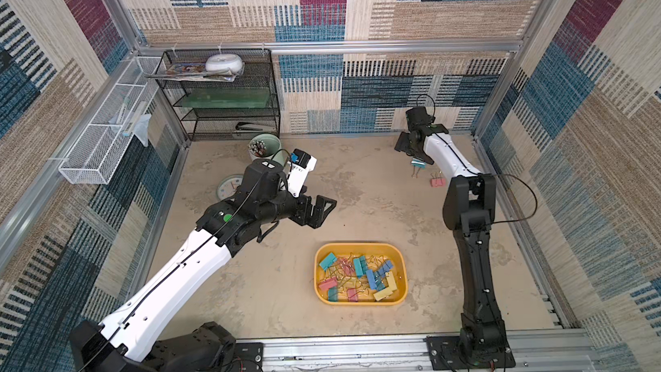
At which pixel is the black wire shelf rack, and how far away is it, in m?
(217, 94), 1.011 m
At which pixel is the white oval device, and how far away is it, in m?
(220, 63), 0.905 m
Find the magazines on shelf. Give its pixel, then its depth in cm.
(175, 71), 92.7 cm
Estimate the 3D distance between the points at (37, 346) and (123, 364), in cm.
42.7
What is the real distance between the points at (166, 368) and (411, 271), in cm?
65.4
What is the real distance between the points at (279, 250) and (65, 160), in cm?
56.9
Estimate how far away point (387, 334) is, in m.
0.79
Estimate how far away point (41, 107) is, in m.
0.63
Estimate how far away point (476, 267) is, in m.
0.67
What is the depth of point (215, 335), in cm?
65.0
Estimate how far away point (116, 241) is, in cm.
85.4
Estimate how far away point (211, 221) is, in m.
0.50
